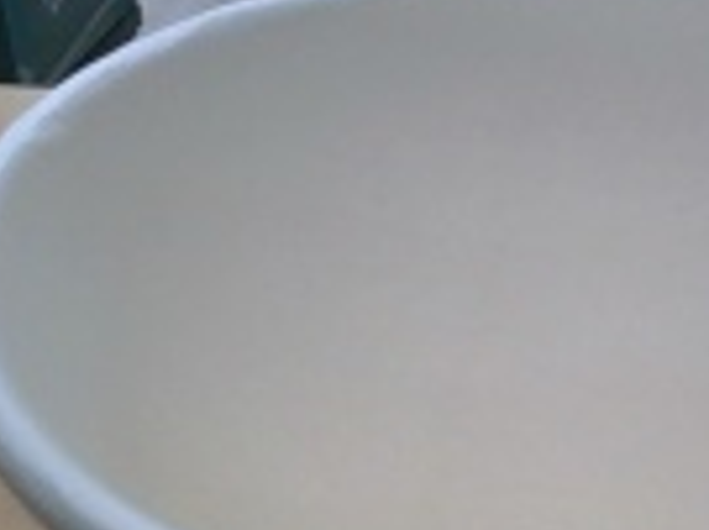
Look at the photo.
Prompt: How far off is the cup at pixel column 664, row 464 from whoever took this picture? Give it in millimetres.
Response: about 126 millimetres

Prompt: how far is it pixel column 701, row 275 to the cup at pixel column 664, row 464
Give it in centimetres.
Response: about 2.3 centimetres

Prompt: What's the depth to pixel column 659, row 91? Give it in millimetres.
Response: about 111 millimetres

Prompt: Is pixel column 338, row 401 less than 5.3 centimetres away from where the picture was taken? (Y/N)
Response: N

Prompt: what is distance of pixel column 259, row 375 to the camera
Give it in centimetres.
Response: about 11.3 centimetres

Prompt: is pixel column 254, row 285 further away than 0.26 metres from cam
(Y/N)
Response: N

